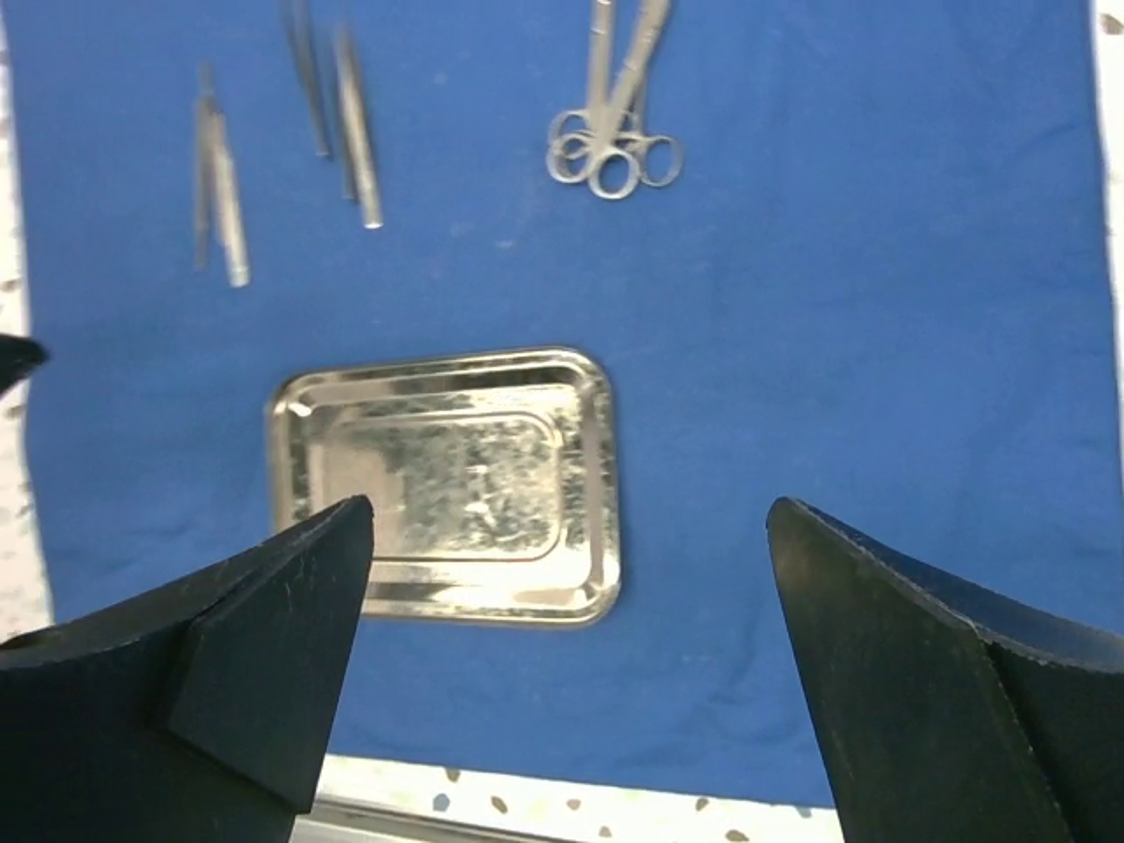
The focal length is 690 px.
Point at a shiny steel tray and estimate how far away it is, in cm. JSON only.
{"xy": [482, 457], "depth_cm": 42.9}
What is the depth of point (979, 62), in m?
0.334
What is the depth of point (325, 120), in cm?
46.2
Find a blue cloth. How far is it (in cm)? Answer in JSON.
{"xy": [856, 320], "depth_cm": 35.5}
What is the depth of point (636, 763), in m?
0.402
